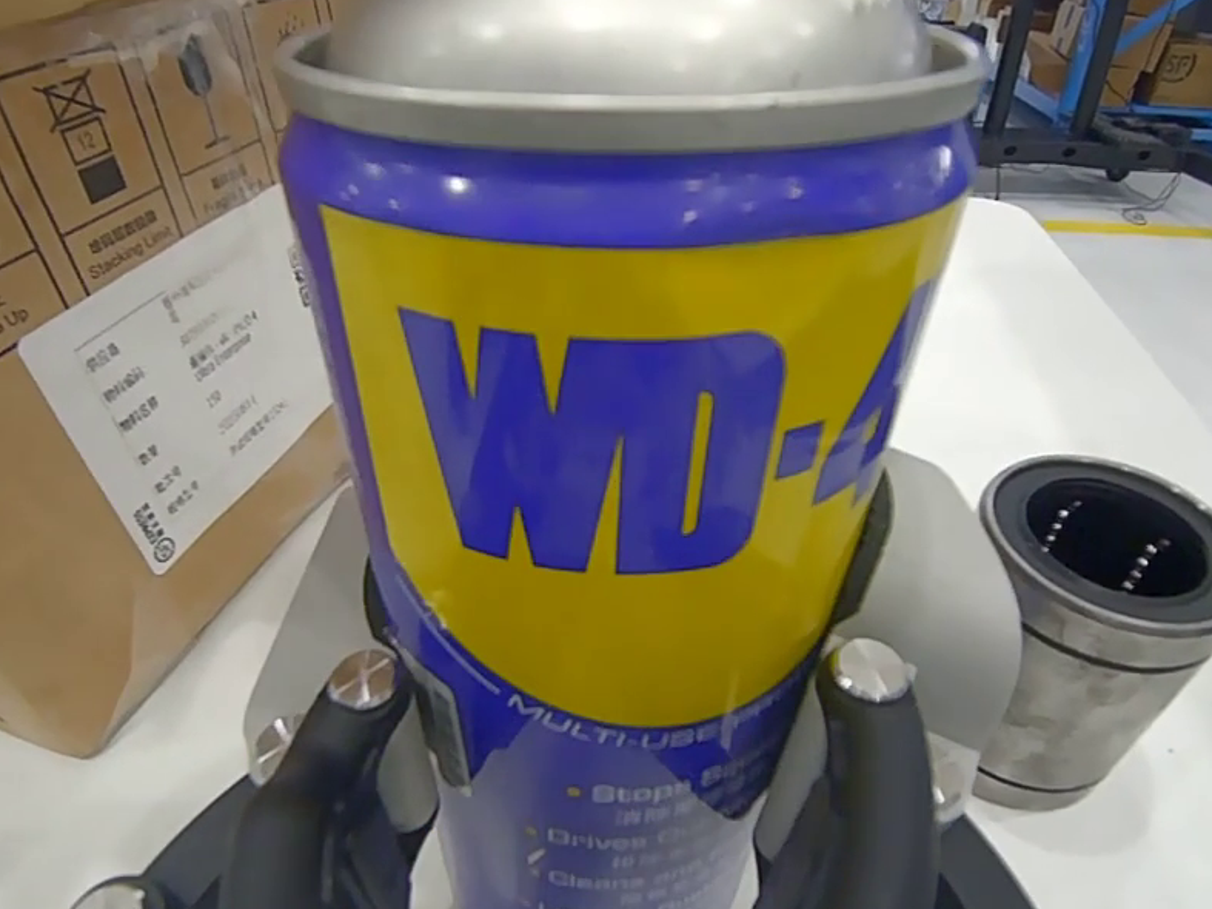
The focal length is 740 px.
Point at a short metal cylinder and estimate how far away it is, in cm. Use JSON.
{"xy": [1114, 624], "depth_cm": 13.5}
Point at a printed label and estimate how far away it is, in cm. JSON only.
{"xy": [188, 401], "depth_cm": 20.6}
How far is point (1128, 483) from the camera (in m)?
0.159
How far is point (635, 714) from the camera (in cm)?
8.1
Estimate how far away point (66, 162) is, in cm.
15.8
